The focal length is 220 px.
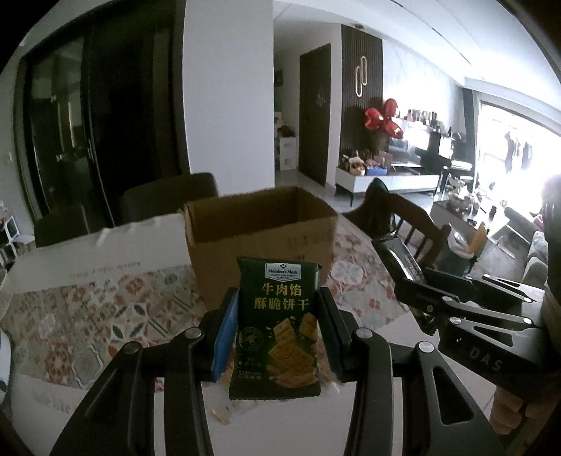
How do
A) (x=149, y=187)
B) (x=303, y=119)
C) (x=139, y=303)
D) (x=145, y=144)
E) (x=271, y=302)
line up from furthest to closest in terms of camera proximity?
(x=303, y=119) > (x=145, y=144) > (x=149, y=187) > (x=139, y=303) > (x=271, y=302)

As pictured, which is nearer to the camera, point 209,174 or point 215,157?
point 209,174

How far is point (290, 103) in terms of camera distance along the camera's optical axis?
3277mm

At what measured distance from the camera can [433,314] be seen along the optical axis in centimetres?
10.3

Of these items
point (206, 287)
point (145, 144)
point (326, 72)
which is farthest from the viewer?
point (326, 72)

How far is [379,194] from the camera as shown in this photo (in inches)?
27.36

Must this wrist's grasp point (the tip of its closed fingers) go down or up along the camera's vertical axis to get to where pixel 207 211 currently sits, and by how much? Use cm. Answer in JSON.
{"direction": "up", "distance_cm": 8.5}

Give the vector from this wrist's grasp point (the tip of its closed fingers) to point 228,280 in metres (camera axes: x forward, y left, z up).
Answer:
(0.176, 0.073, -0.027)

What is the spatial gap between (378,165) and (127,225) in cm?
260.1

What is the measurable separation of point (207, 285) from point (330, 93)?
9.366ft

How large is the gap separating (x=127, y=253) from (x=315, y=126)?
3035 millimetres

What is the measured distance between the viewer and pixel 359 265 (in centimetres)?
45.2

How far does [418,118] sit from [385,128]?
3.292 ft

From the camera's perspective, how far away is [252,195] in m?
0.403

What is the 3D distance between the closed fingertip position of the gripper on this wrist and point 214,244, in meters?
0.160

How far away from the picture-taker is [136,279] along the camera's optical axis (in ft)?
1.331

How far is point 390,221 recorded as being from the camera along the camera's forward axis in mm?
697

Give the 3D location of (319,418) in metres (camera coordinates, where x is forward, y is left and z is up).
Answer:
(0.197, -0.052, -0.227)

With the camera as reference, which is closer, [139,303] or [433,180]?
[139,303]

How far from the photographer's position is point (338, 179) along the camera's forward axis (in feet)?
8.223

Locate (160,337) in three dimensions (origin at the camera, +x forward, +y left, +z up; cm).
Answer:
(29.3, 19.5, -16.6)

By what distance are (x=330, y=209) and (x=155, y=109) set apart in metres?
1.481

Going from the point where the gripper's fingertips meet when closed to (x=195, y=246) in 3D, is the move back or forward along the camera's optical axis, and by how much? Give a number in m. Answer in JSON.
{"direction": "forward", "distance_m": 0.128}

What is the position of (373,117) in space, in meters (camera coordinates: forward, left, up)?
(2.134, -1.163, 1.469)

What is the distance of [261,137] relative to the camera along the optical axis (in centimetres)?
135.7

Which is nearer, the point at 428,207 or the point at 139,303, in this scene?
the point at 139,303

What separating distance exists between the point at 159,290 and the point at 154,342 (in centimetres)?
12.7
